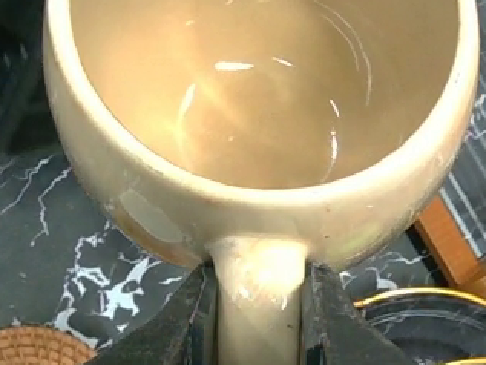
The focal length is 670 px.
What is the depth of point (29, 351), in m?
0.354
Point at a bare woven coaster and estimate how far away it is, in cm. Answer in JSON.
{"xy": [22, 356], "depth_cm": 35.3}
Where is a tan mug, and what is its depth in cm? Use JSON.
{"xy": [261, 52], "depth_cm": 18.1}
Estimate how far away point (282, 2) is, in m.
0.174
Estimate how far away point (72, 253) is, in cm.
36.7
